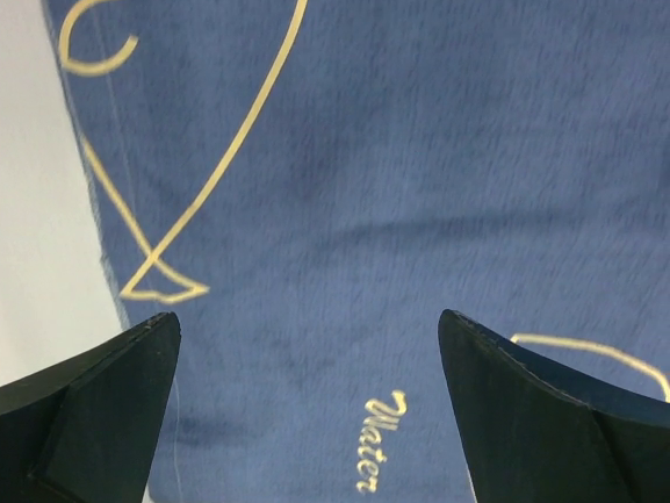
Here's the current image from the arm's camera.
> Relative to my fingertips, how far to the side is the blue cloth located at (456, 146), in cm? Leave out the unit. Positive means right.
6.7
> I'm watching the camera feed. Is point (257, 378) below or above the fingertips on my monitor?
below
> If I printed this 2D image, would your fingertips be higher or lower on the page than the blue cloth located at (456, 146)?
lower
